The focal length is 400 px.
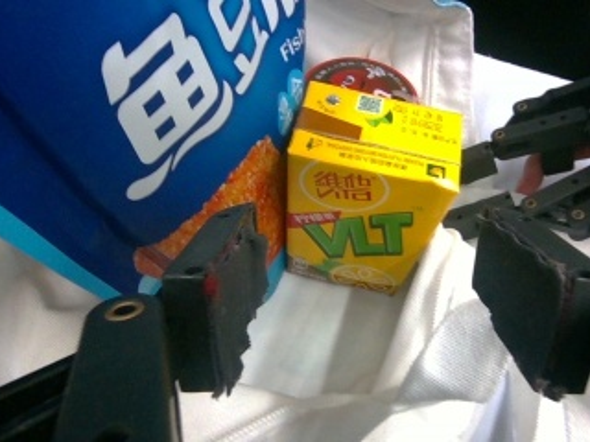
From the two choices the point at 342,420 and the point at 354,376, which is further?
the point at 354,376

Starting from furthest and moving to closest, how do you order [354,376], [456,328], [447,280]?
1. [354,376]
2. [447,280]
3. [456,328]

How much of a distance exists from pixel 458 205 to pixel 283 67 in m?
0.146

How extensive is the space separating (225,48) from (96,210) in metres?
0.058

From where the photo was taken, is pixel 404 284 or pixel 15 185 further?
pixel 404 284

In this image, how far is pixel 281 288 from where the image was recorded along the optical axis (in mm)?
229

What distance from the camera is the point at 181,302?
74 mm

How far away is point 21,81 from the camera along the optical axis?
0.072 m

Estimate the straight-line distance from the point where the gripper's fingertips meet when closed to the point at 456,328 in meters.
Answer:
0.039

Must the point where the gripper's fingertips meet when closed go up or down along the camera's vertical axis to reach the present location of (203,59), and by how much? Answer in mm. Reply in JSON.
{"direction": "up", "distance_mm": 46}

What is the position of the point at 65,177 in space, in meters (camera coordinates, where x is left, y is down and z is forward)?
(0.049, -0.009, 0.090)

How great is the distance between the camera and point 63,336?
0.492 ft

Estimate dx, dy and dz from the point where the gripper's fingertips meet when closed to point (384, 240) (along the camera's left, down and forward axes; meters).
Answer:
(-0.019, 0.007, 0.064)

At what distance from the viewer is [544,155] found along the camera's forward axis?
229mm

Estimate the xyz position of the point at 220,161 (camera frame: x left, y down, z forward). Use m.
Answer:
(0.023, -0.019, 0.129)

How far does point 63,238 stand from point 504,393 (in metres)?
0.212

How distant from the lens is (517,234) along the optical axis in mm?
82

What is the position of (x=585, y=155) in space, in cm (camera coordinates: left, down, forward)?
(-17.9, -4.0, 23.0)

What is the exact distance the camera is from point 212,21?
4.43 inches

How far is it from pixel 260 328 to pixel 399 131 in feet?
0.421

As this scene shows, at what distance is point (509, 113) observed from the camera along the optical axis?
12.04 inches

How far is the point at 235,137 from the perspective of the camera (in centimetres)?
13.2

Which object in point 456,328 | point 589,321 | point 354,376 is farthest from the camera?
point 354,376

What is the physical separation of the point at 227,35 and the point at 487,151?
6.55 inches

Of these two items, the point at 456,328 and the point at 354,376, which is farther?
the point at 354,376

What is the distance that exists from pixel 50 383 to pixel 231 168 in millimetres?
84

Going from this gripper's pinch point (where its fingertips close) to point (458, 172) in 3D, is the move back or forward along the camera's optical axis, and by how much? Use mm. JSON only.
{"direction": "forward", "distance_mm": 29}
